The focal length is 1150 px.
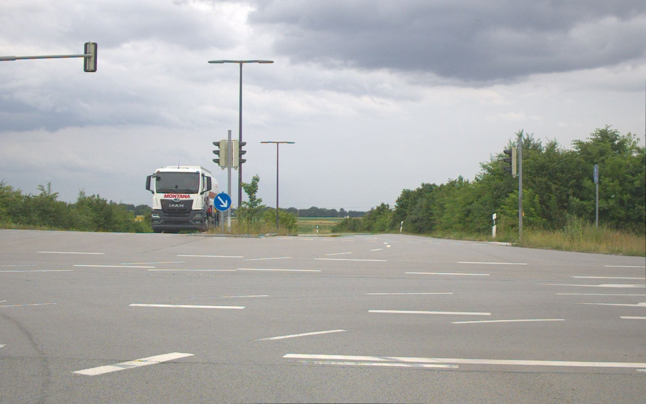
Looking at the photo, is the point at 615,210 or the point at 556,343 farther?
the point at 615,210

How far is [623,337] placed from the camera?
12083 mm

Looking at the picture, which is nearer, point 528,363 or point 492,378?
point 492,378

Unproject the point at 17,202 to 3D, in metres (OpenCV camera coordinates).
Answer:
(-14.26, 0.23, 54.19)

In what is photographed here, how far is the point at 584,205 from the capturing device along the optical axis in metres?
43.5

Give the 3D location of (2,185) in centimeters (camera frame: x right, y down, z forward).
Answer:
(-1520, -58, 5508)

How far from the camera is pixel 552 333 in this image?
12.3 m

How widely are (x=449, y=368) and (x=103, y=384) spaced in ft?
9.69

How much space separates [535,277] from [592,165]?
25.6 m

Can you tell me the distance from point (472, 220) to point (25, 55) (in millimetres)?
23199

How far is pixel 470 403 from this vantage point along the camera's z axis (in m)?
8.44

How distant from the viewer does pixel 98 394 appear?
27.1ft

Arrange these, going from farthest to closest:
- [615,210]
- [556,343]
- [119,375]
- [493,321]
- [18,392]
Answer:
[615,210] → [493,321] → [556,343] → [119,375] → [18,392]

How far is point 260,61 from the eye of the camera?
4518cm

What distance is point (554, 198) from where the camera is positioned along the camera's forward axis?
148 ft

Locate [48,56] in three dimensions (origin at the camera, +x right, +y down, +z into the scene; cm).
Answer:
(-947, -489, 4009)

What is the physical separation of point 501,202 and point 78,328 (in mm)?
40371

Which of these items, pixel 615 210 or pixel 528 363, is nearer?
pixel 528 363

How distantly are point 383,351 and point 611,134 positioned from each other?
123 ft

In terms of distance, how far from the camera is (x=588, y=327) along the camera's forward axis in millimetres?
13011

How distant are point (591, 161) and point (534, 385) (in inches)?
1441

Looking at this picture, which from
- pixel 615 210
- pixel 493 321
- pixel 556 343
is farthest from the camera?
pixel 615 210

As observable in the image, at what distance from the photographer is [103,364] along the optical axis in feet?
31.8
